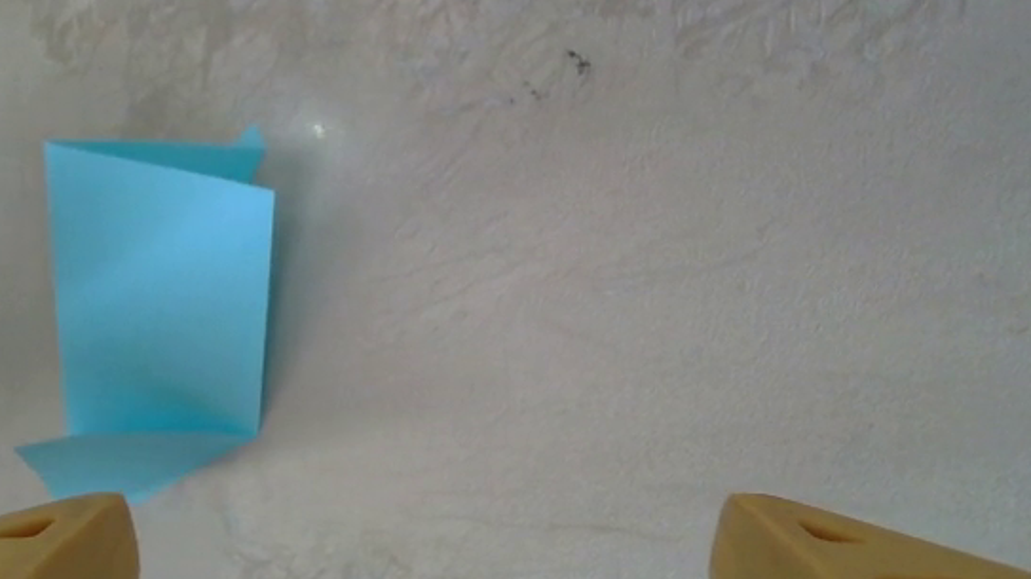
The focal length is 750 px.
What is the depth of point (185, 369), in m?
0.295
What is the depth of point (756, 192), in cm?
20.1
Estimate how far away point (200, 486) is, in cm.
31.6
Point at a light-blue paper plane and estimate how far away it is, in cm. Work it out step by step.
Position in the image: (160, 224)
Edges: (56, 306), (266, 321)
Span in the image = √((266 − 56)² + (321 − 306)²) = 211 px
Real span ≈ 8.5 cm
Distance = focal length × real span ÷ span in the image = 750 × 8.5 ÷ 211 = 30.2 cm
